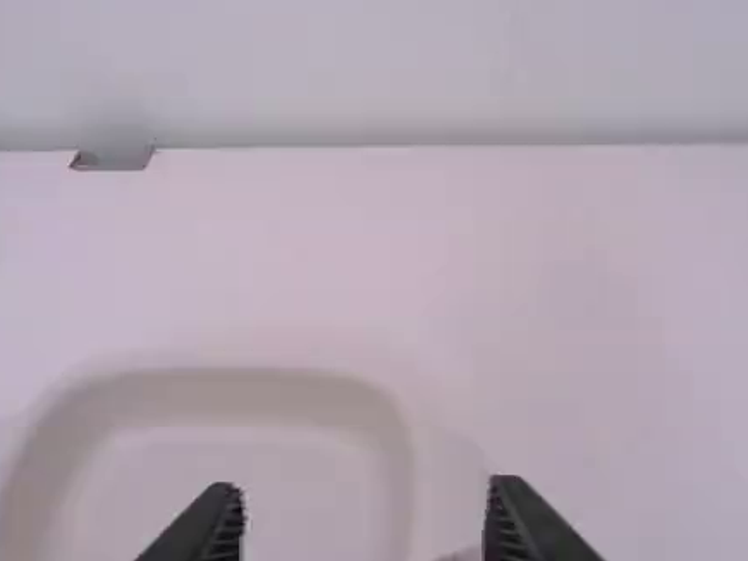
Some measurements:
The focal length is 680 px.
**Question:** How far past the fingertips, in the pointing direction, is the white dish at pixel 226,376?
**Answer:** 8.4 inches.

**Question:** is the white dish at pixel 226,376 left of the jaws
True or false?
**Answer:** True

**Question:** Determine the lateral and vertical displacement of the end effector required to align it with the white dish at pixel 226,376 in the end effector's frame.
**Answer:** 2.8 inches to the left and 4.9 inches down.

